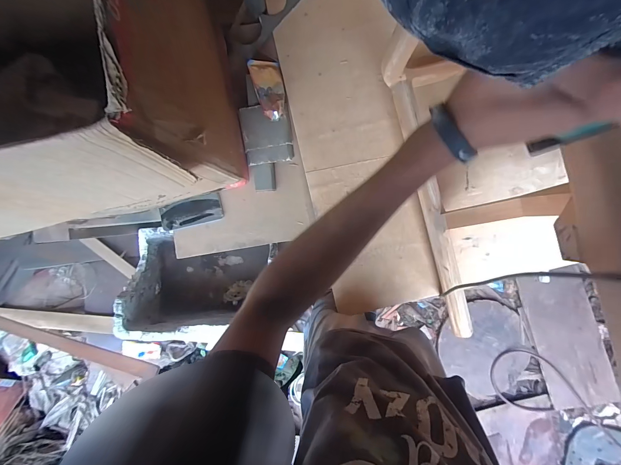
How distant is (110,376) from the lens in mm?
1331

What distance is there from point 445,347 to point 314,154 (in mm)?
1199

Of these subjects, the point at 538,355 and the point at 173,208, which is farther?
the point at 538,355

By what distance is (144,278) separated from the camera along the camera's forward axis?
3.731 feet

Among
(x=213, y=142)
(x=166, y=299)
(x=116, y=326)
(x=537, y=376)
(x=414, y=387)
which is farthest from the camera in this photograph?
(x=537, y=376)

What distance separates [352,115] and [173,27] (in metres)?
0.476

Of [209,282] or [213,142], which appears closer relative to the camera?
[213,142]

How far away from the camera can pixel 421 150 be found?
0.814 ft

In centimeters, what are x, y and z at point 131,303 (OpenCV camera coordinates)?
(-66.1, 26.2, 104.7)

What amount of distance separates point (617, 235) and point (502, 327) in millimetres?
1444

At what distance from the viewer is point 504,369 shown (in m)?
1.424

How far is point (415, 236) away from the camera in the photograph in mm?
765

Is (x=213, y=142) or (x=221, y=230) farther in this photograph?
(x=221, y=230)

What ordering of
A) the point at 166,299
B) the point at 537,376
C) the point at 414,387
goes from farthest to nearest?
the point at 537,376 → the point at 166,299 → the point at 414,387

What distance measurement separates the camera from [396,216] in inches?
30.04

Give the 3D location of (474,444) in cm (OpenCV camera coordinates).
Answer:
(20.8, 26.9, 35.9)

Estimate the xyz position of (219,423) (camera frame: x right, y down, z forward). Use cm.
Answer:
(-6.6, 13.9, 20.5)

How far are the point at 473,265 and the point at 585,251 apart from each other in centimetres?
53.4

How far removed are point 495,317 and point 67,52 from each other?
191.5 cm

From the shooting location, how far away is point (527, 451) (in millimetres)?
1419

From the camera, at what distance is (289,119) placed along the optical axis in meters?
0.768

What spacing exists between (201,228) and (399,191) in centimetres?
66.2

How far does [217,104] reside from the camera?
1.823ft
